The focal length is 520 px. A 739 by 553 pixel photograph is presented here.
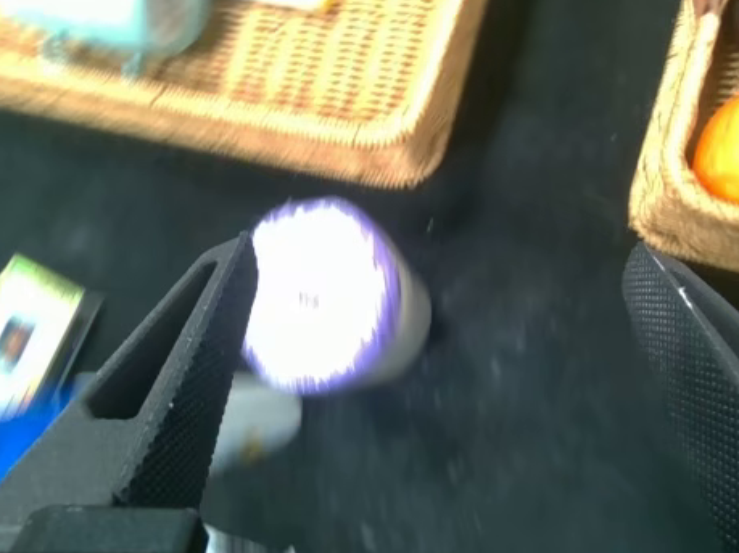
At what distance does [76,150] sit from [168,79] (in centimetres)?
8.2

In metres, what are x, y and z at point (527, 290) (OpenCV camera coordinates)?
(0.085, 0.007, 0.275)

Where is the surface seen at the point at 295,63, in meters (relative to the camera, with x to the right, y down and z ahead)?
(-0.045, -0.132, 0.328)

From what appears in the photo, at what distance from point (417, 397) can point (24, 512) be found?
226 millimetres

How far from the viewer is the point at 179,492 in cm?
8.5

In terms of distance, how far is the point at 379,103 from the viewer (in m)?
0.310

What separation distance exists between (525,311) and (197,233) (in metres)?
0.203

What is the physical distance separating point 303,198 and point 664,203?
0.194 meters

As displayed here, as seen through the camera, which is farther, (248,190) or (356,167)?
(248,190)

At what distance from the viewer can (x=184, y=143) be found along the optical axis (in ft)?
1.131

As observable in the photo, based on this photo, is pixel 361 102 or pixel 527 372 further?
pixel 361 102

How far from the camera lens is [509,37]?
30.3 cm

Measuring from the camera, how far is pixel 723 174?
0.683ft

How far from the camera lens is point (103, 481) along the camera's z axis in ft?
0.230

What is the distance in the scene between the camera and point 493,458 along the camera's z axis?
0.867 feet

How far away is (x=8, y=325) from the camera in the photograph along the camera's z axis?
0.332 metres

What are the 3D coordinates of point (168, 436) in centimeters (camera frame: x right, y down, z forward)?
(-3.0, 2.4, 8.1)

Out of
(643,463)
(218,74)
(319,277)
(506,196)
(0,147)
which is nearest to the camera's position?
(319,277)

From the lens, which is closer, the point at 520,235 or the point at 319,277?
the point at 319,277

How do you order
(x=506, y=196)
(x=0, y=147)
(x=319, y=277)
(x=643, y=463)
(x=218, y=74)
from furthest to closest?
1. (x=0, y=147)
2. (x=218, y=74)
3. (x=506, y=196)
4. (x=643, y=463)
5. (x=319, y=277)

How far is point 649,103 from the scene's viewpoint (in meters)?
0.277

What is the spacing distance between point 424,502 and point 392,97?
227 millimetres

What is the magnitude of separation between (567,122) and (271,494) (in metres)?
0.264
